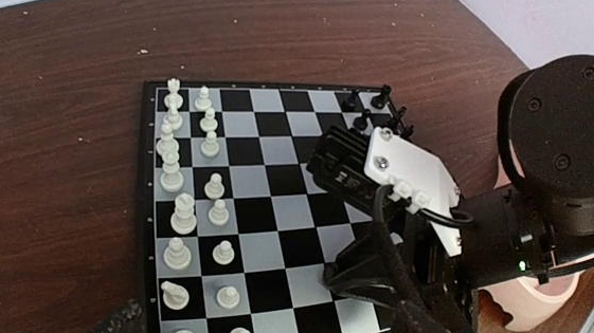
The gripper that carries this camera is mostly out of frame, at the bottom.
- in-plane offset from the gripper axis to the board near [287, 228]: Right by 15 millimeters and down by 95 millimeters
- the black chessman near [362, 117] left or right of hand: Right
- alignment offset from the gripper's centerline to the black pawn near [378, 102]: Right by 124 millimeters and down by 38 millimeters
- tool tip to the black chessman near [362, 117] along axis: 281 millimeters
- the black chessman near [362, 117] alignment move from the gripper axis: Right by 98 millimeters and down by 46 millimeters
